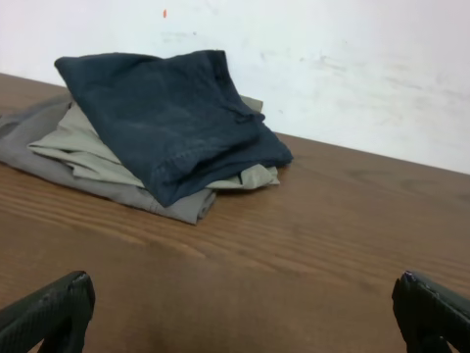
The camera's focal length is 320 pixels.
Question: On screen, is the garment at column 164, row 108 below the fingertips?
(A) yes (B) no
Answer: B

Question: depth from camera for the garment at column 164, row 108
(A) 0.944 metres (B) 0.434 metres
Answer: B

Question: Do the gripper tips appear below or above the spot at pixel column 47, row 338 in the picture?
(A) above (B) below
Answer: A

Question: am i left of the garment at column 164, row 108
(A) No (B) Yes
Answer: A

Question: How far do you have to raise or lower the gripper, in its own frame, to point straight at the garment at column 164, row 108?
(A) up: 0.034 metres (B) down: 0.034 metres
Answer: B

